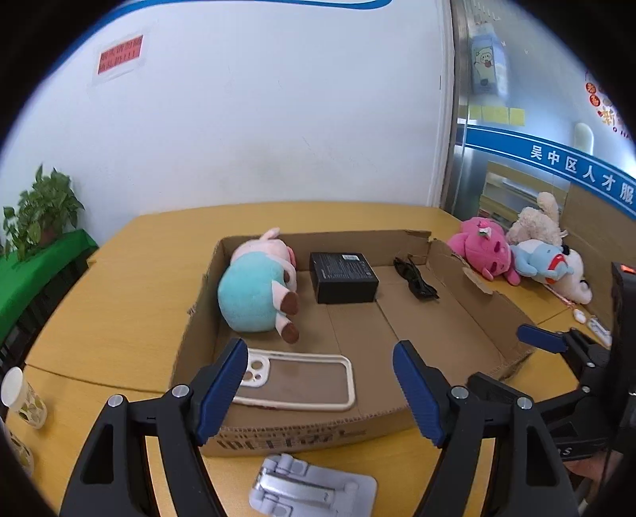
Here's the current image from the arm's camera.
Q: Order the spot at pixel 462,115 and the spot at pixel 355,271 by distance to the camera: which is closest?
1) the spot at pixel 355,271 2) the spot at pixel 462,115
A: 1
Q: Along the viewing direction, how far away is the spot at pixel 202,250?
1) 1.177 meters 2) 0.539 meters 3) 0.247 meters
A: 2
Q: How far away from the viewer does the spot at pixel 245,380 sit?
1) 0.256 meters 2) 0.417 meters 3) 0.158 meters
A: 1
